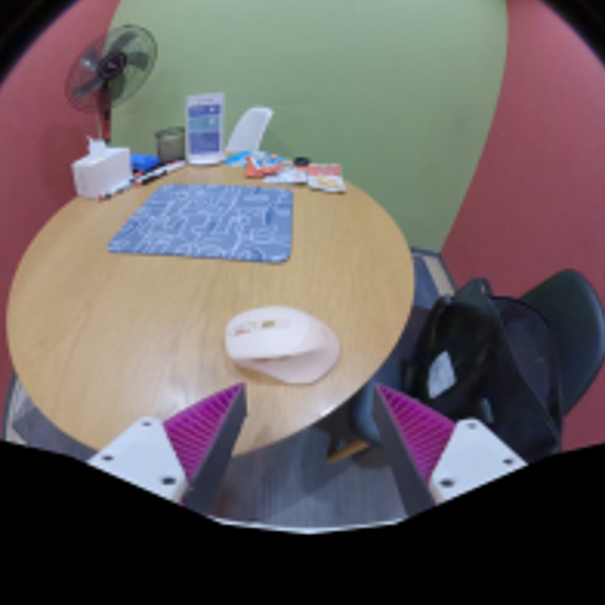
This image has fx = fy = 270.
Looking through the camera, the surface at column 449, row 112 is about 41.1 inches away.
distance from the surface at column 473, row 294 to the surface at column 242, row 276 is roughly 17.0 inches
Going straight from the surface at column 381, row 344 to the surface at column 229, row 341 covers 6.5 inches.
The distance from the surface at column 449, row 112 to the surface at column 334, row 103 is 25.9 inches.
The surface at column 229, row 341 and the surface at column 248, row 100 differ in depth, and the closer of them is the surface at column 229, row 341.
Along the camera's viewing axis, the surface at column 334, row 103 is 43.0 inches out.
